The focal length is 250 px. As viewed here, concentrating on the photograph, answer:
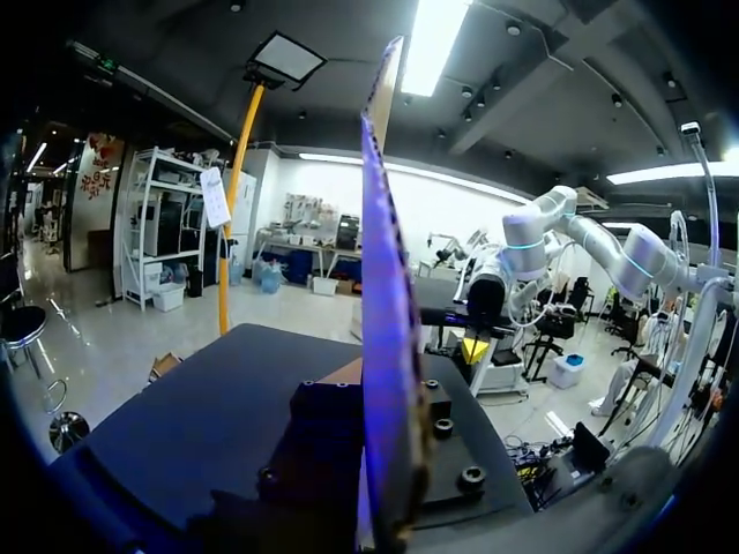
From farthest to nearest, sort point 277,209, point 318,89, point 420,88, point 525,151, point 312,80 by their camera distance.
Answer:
point 277,209
point 525,151
point 318,89
point 312,80
point 420,88

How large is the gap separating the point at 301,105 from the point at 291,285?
132.22 inches

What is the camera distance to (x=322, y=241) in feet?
15.025

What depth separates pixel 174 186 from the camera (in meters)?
2.062

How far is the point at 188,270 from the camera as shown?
2638mm

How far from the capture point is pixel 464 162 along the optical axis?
165.79 inches

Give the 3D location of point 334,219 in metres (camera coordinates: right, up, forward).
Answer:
(-0.749, 1.023, 4.814)

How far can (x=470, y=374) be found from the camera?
1.687m

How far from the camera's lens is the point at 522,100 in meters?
1.844

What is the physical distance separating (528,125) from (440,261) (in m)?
2.887

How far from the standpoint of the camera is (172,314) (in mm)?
2005

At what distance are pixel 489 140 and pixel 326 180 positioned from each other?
3.354 m

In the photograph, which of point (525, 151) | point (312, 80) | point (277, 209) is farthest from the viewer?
point (277, 209)

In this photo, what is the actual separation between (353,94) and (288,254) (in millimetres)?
3103

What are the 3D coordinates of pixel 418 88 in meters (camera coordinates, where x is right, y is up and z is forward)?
(0.418, 1.619, 1.695)

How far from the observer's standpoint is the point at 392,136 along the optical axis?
13.712ft

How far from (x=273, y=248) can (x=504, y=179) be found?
15.855ft

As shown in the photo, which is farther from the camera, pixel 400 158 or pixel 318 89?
pixel 400 158

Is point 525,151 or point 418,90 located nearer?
point 418,90

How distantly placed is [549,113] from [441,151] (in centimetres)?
231.2

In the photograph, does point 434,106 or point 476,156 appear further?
point 476,156

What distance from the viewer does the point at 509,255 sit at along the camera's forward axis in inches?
20.62

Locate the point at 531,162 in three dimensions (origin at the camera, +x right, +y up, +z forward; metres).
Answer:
(3.361, 2.276, 3.941)
